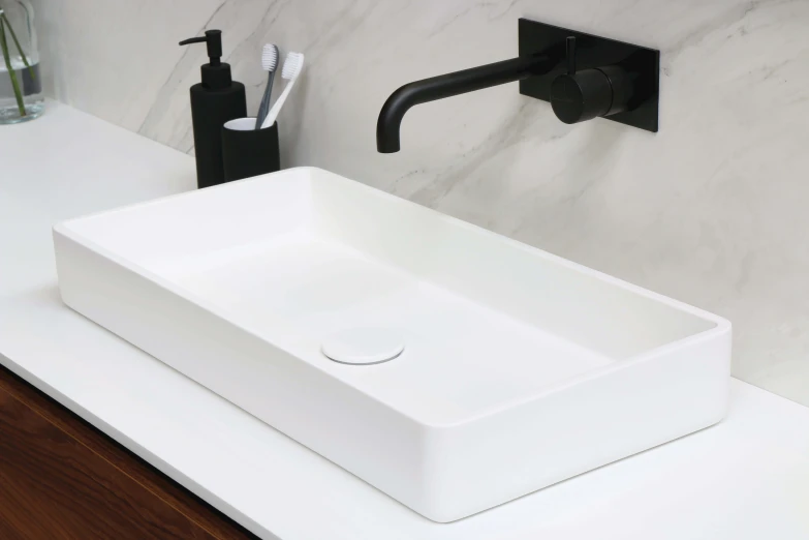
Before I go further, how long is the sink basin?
~2.1 feet

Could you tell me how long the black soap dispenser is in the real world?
~0.6 feet

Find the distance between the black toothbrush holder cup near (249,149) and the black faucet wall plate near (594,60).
~1.5 feet

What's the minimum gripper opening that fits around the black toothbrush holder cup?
~0.2 feet

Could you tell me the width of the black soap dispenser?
~0.2 feet

